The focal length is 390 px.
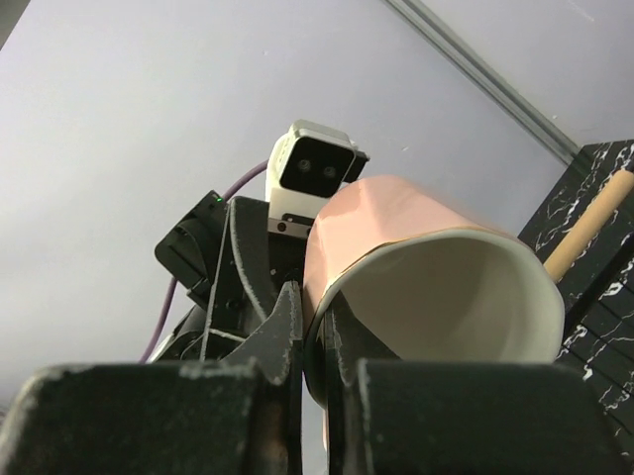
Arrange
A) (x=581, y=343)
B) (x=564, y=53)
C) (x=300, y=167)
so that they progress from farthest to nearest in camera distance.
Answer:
1. (x=564, y=53)
2. (x=581, y=343)
3. (x=300, y=167)

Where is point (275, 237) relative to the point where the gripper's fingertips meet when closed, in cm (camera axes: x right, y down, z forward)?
(-2.7, -2.2, 9.5)

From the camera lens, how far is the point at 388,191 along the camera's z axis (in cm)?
15.4

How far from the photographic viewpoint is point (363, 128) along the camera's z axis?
720 mm

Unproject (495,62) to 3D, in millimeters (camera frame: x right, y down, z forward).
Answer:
(315, -323, 692)

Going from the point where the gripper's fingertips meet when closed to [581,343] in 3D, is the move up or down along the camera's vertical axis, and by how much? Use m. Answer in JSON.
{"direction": "down", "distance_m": 0.115}

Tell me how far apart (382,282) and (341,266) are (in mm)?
65

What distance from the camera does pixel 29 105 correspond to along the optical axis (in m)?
0.638

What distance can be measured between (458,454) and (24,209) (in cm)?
82.1

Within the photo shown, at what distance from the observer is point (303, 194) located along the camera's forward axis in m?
0.262

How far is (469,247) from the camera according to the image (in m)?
0.151

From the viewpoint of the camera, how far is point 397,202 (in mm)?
142

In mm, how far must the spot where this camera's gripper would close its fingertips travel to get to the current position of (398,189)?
52

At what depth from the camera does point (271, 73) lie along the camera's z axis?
0.683 meters

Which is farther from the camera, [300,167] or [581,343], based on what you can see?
[581,343]

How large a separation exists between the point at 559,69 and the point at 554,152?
209mm

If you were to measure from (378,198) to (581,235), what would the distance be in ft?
0.968

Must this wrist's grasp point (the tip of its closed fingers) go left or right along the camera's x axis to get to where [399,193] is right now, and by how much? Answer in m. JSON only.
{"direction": "right", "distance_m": 0.032}

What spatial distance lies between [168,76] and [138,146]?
132 mm

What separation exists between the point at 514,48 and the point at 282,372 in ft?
2.403

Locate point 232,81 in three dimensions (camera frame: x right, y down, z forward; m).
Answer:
(-0.155, -0.281, 0.676)

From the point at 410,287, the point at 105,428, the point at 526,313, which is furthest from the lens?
the point at 410,287

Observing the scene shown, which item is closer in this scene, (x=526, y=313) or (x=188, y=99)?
(x=526, y=313)

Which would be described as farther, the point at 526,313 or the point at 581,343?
the point at 581,343

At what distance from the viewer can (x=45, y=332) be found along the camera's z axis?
2.277 feet

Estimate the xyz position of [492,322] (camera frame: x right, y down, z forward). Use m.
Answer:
(0.069, 0.032, 0.155)

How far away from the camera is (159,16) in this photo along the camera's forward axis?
645 mm
